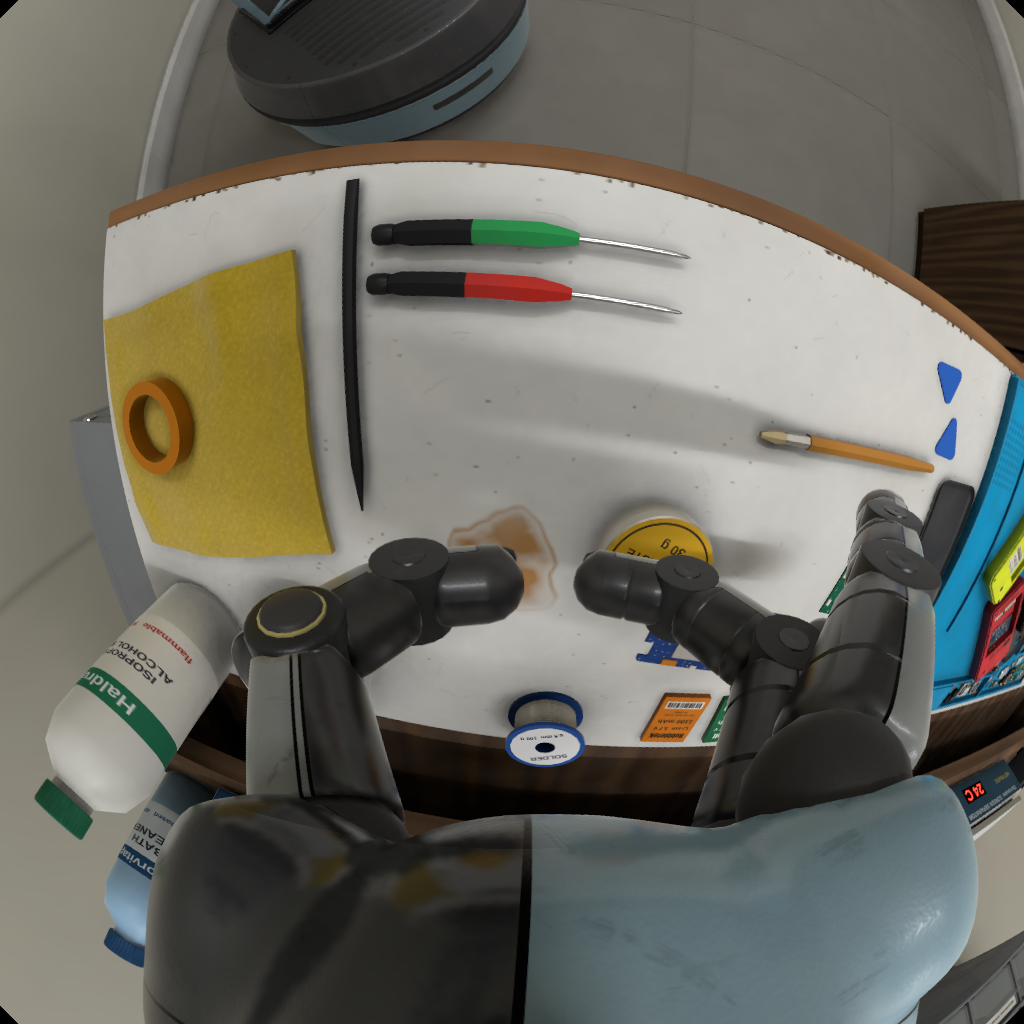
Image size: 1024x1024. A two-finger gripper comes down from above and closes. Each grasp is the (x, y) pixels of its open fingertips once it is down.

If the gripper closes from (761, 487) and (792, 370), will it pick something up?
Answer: No

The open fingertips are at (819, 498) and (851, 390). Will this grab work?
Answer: Yes

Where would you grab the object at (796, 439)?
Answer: [[851, 478], [865, 423]]

